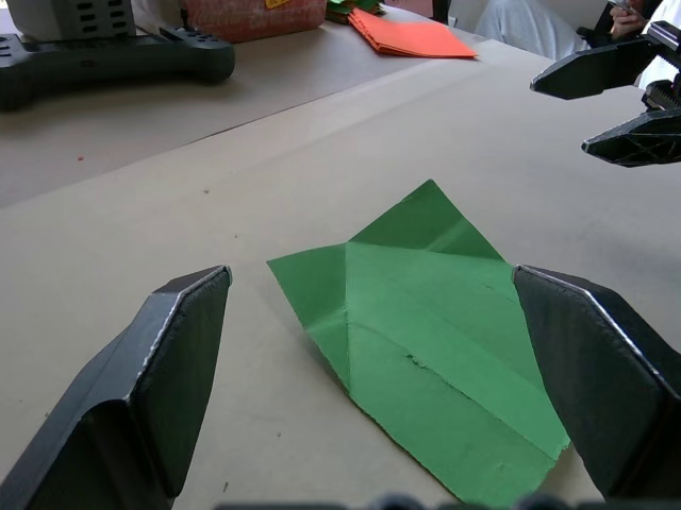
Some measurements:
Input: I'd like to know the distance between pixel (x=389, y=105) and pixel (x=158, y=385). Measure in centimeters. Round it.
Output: 40 cm
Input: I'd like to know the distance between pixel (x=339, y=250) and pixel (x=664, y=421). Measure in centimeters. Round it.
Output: 19 cm
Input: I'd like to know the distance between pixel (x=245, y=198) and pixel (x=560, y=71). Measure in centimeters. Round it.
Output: 22 cm
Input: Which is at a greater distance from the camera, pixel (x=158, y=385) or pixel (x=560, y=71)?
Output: pixel (x=560, y=71)
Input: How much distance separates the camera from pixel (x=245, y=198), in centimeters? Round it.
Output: 28 cm
